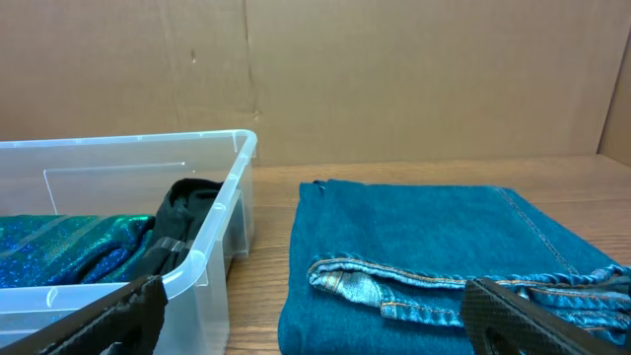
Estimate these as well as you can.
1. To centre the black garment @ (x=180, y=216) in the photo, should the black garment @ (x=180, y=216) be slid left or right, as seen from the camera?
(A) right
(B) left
A
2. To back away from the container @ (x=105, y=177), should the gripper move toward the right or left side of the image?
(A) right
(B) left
A
